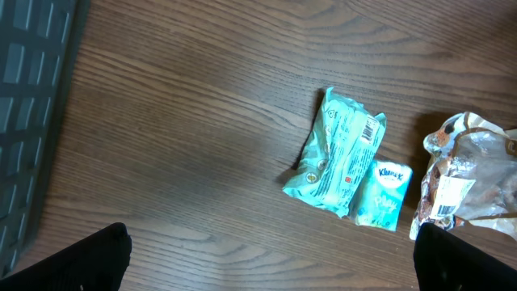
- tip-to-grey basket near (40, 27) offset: 16 cm to the left, 7 cm up, 13 cm forward
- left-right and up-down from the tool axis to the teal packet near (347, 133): 9 cm to the right, 4 cm down
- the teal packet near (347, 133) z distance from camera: 27 cm
